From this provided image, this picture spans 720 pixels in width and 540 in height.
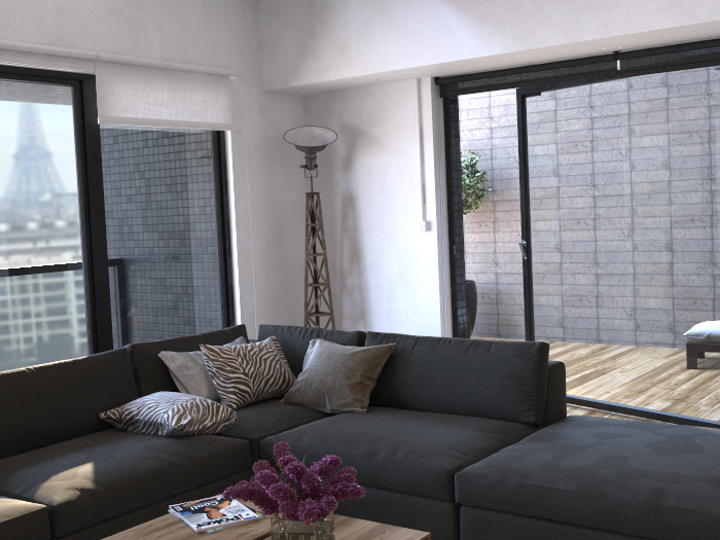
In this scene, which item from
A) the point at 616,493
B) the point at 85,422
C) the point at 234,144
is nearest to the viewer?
the point at 616,493

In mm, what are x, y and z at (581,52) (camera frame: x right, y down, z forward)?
(1157, -1133, 4739)

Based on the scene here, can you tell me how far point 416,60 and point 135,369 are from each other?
221cm

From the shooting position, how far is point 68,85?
4.64 meters

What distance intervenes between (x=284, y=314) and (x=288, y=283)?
201 mm

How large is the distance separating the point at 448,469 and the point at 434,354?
92 centimetres

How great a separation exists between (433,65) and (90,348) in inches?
93.1

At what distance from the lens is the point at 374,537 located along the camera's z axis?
262 cm

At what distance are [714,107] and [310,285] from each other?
2542 millimetres

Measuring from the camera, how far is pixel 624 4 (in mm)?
4238

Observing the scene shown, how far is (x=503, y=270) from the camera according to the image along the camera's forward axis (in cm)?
879

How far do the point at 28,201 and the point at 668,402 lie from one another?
3.66m

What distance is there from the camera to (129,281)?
496cm

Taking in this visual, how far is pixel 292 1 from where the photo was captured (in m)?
5.45

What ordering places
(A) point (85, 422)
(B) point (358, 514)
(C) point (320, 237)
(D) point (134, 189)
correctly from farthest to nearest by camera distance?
(C) point (320, 237), (D) point (134, 189), (A) point (85, 422), (B) point (358, 514)

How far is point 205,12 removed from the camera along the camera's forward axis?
17.3 ft

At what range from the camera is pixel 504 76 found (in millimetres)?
5165

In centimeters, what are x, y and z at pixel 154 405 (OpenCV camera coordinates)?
(-88, 58, 392)

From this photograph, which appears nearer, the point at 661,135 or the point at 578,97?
the point at 661,135

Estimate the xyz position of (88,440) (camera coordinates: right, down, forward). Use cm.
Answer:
(-114, 72, 386)

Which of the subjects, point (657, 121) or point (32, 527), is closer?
point (32, 527)

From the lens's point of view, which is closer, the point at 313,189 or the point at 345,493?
the point at 345,493

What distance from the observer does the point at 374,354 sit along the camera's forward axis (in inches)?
167
